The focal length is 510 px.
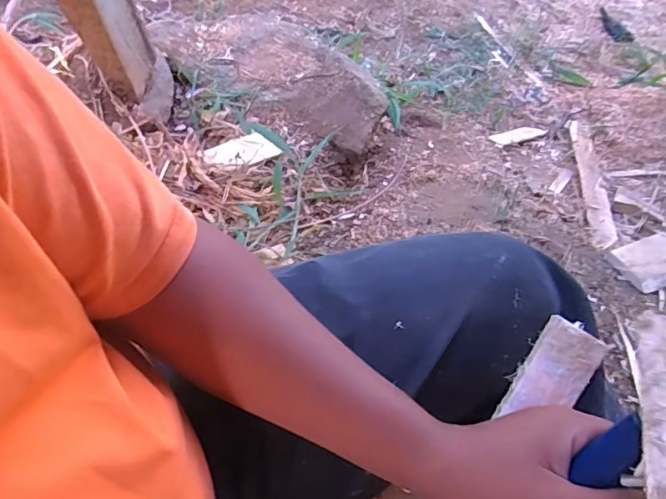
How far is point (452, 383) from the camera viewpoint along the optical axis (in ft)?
1.311

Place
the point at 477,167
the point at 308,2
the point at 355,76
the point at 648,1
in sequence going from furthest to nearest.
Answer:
the point at 648,1 → the point at 308,2 → the point at 477,167 → the point at 355,76

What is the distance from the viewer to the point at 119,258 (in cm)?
27.0

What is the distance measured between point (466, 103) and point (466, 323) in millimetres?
1002

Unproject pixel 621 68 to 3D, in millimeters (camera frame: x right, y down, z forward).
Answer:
(893, -559, 1580)

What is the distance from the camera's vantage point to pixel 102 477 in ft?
0.788

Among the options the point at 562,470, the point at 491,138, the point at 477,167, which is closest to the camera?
the point at 562,470

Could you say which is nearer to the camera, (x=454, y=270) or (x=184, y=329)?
(x=184, y=329)

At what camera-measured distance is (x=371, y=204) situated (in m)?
0.864

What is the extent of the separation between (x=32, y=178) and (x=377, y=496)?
1.231ft

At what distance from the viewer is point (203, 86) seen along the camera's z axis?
86.3cm

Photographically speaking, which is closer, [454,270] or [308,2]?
[454,270]

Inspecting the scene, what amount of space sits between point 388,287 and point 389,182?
531 millimetres

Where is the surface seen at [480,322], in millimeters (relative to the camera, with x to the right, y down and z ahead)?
(115, 57, 399)

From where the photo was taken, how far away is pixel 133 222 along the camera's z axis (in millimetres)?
271

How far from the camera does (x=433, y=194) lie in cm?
93.7

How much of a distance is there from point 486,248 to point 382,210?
445mm

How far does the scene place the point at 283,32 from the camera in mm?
946

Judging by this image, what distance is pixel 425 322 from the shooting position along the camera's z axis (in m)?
0.393

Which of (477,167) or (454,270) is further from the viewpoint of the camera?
(477,167)

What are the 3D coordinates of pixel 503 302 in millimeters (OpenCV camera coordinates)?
(135, 42, 403)

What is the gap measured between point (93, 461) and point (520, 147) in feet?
3.870

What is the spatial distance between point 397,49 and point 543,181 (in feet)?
1.684
